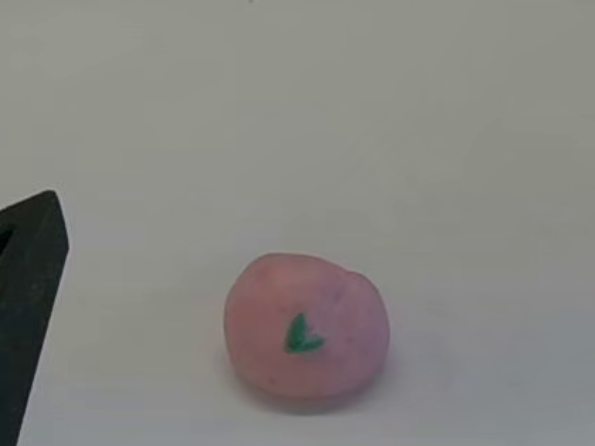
camera distance: the surface at (388,336) less than the surface at (393,262)?
yes

Quick one: depth of the peach @ (308,327) (cm)? Round it. Just the number.
31

Please determine whether the surface at (223,256) is closer to the camera than the surface at (337,41).
yes

